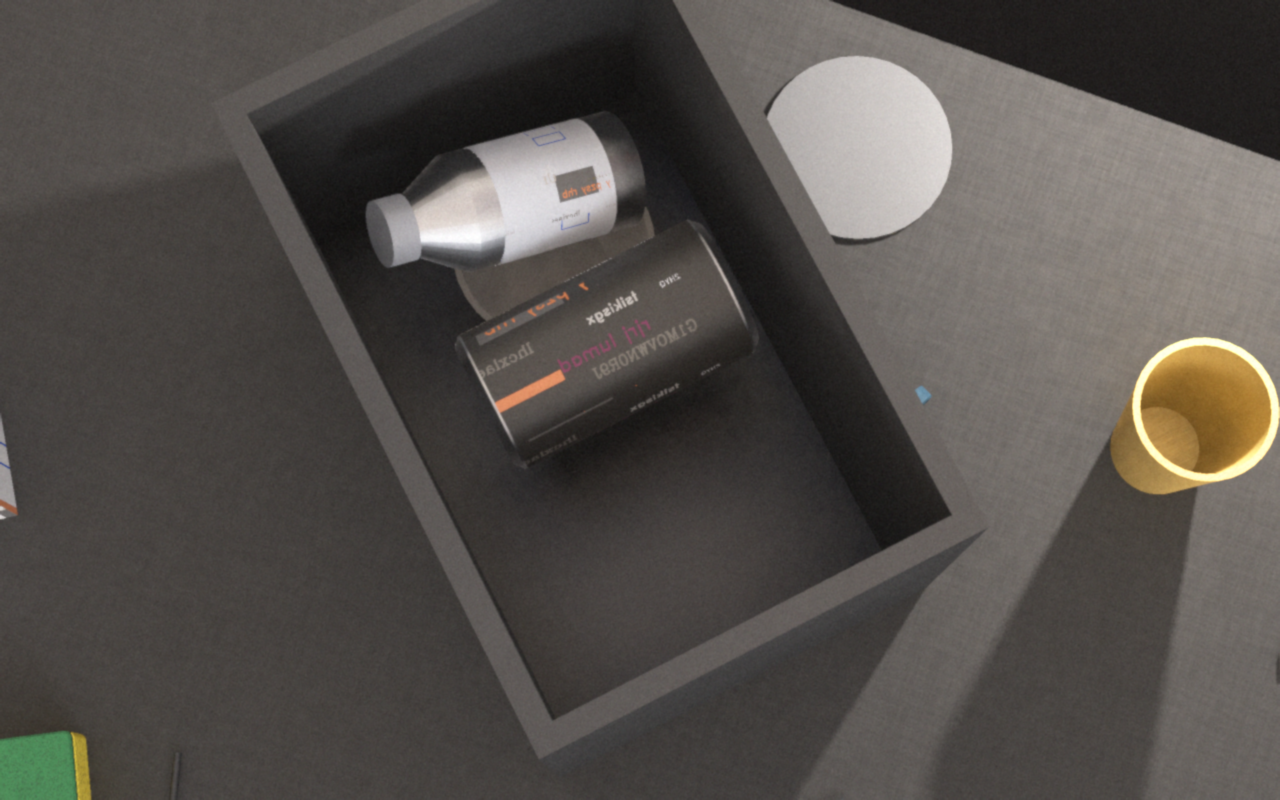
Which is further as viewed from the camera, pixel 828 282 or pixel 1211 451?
pixel 1211 451

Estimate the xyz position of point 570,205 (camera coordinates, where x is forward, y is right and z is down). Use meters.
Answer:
(1.045, -0.031, -0.086)

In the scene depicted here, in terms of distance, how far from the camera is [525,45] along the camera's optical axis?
41.70 inches

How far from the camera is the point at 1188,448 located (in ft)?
3.819

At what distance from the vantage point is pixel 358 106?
102.8 cm

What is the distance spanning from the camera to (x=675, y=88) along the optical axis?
42.58 inches

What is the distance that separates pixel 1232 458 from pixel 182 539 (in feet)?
1.655

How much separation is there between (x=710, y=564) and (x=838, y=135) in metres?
0.227

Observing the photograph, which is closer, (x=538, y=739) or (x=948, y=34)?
(x=538, y=739)

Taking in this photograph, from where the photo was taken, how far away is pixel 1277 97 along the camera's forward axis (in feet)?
4.684

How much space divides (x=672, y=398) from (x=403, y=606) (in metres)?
0.167

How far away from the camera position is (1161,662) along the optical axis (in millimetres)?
1148

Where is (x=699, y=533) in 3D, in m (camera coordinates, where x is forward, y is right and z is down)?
(1.158, 0.029, 0.065)

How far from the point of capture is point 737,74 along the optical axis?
975 millimetres

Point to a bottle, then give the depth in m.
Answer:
[514, 197], 1.032 m

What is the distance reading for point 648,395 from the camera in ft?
3.398

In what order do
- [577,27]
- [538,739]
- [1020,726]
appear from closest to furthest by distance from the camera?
[538,739], [577,27], [1020,726]

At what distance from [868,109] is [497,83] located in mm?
211
